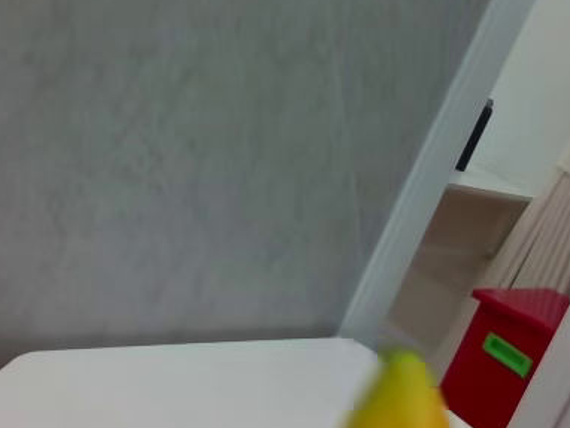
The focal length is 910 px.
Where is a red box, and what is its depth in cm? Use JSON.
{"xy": [509, 354], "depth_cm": 168.1}
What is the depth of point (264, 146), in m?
0.680
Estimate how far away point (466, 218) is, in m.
2.064
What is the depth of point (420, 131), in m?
0.801
